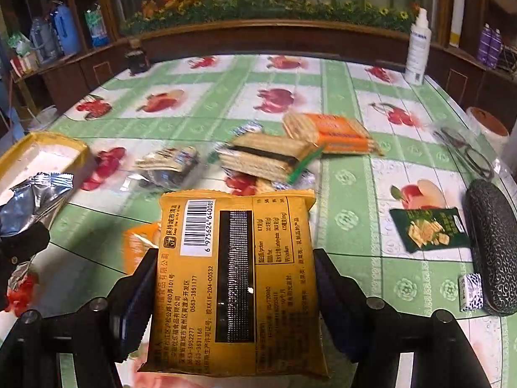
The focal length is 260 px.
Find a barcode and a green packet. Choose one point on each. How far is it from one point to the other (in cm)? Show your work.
Barcode: pixel (197, 227), depth ~ 11.3 cm
Green packet: pixel (427, 228), depth ~ 18.9 cm
Gap in the image plane ~ 19.7 cm
Depth gap = 18.9 - 11.3 = 7.6 cm
Total distance = sqrt(gap in the image plane**2 + depth gap**2) = sqrt(19.7**2 + 7.6**2) = 21.1 cm
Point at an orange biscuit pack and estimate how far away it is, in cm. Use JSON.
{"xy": [333, 131], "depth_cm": 26.7}
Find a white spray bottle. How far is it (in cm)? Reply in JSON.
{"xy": [417, 48], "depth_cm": 37.1}
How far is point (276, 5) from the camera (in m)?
1.015
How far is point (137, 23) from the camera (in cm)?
118.5
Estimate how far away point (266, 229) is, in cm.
11.2
